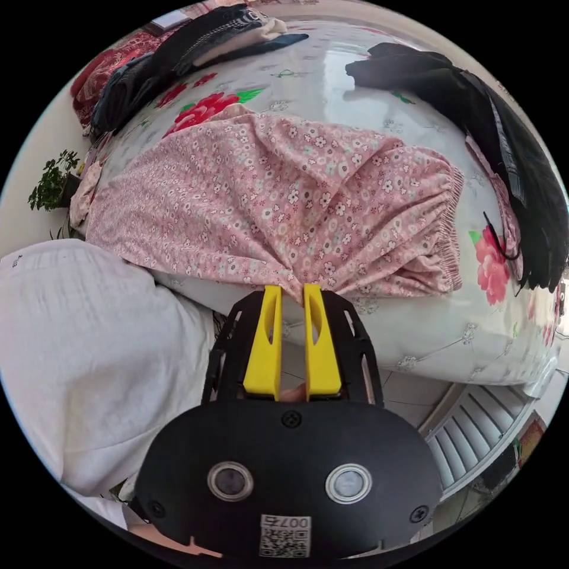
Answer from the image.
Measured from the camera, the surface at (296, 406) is 5 centimetres away.
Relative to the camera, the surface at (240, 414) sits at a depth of 5 centimetres.
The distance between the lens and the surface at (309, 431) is 4 centimetres.
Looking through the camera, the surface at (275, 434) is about 4 centimetres away.
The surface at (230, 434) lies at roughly 4 centimetres from the camera.
